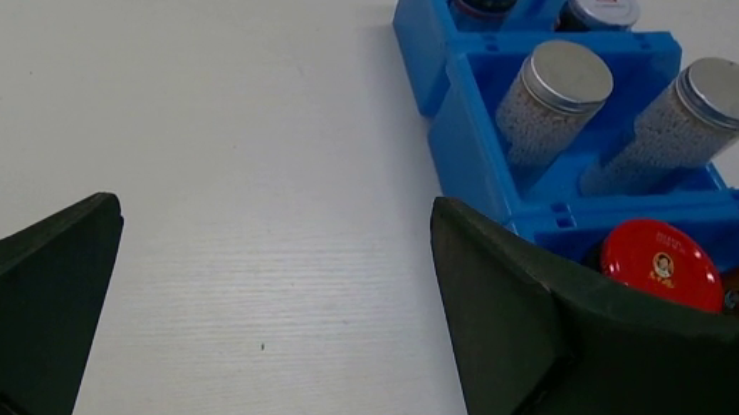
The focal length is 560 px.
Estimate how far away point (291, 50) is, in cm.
56.9
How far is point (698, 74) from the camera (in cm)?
38.6
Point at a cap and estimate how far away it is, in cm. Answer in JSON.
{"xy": [647, 254], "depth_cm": 31.9}
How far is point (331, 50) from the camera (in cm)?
57.4
